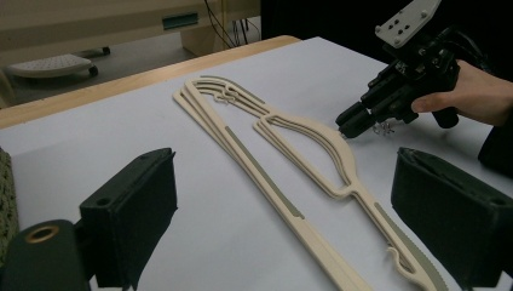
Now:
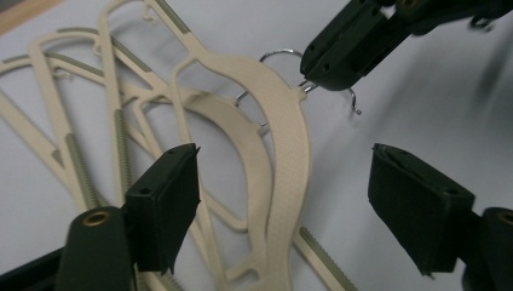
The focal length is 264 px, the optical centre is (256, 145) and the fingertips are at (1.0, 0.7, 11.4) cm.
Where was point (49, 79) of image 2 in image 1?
[201, 98]
